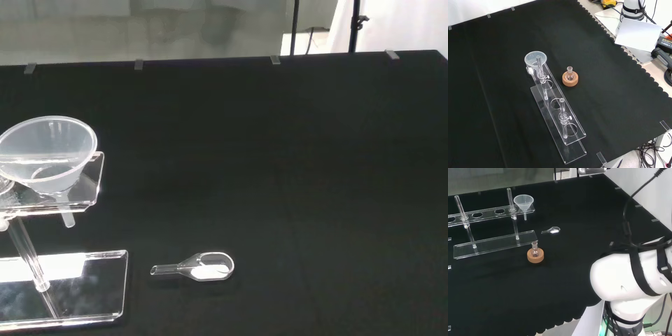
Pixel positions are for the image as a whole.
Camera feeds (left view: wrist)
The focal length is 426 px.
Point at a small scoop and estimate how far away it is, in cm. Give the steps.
Position in the image: (199, 266)
Endpoints: (153, 266), (234, 266)
Apparent size = 234 - 153 = 81 px
Physical size ≈ 10.4 cm
Distance = focal length × physical size / apparent size = 426 × 10.4 / 81 = 54.7 cm
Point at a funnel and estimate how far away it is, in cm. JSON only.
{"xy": [48, 155], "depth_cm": 42.4}
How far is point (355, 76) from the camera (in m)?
0.943
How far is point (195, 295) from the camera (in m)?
0.529
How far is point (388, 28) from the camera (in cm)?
132.0
